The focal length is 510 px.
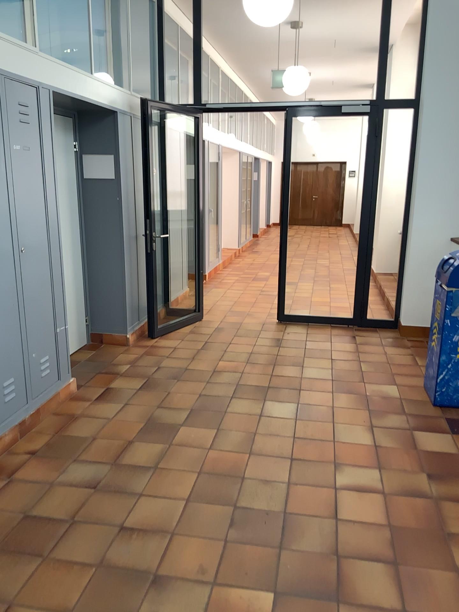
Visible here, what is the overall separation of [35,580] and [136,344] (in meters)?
3.00

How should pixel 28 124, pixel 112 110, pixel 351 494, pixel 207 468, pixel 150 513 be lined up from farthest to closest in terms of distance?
pixel 112 110, pixel 28 124, pixel 207 468, pixel 351 494, pixel 150 513

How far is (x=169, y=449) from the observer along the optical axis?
121 inches

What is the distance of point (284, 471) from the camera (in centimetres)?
286

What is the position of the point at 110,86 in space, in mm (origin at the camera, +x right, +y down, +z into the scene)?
(-992, -1785, 4262)

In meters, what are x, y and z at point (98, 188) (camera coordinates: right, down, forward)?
(-1.21, -1.02, 4.70)

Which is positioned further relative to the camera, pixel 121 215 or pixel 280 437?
pixel 121 215

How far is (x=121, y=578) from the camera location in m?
2.09

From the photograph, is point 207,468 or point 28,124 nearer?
point 207,468

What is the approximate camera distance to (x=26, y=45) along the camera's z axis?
10.1 feet

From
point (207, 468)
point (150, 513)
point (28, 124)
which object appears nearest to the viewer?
point (150, 513)

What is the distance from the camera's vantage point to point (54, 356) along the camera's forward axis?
3594 millimetres

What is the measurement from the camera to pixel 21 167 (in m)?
3.06

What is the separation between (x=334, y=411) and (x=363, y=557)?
143 centimetres

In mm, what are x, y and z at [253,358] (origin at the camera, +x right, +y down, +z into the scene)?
(226, 540, 4637)

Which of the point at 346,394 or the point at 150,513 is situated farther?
the point at 346,394

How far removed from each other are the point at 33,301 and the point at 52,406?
816 millimetres

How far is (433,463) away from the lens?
2.94 metres

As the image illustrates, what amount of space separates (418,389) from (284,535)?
206cm

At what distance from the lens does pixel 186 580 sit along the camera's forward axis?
208 cm

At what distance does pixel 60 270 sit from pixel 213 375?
151 centimetres

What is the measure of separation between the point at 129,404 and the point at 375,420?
1738 mm

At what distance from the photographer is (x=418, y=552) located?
7.40ft
